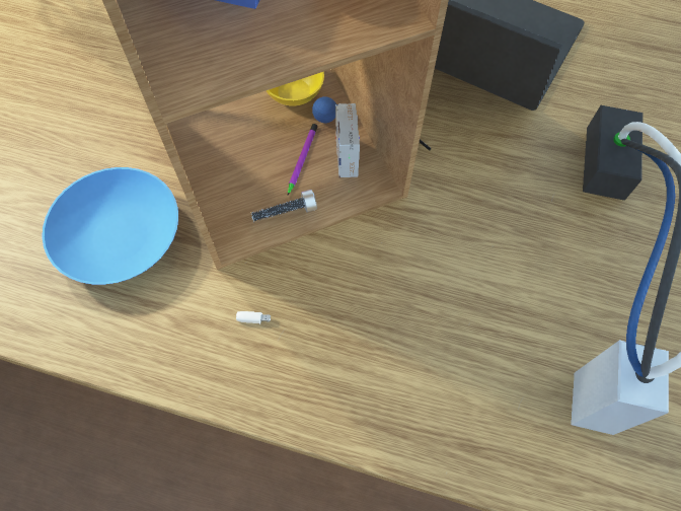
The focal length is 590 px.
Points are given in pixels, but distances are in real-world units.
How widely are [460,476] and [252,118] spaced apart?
60.3 centimetres

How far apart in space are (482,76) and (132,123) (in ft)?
1.84

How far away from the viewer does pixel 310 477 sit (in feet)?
4.69

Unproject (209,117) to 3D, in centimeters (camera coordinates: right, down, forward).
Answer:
(-20.8, -21.9, 93.4)

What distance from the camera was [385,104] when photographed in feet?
2.63

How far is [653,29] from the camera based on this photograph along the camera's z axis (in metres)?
1.04

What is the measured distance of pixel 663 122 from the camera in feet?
3.11

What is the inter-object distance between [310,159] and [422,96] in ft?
0.86

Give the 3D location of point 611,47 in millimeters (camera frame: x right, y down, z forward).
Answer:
(468, -360, 1020)

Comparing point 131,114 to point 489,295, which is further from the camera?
point 131,114

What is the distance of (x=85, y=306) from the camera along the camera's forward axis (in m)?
0.80

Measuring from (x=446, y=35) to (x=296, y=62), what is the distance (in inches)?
14.97

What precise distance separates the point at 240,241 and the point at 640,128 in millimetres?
565

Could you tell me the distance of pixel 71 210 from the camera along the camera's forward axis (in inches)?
33.08

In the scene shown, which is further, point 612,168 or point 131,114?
point 131,114

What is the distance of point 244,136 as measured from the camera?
3.012 feet

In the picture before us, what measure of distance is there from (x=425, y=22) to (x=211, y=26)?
0.21 m

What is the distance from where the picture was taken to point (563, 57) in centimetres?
99.2

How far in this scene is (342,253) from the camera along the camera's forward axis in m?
0.84

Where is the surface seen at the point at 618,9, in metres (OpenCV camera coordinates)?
(0.500, -0.442, 1.060)
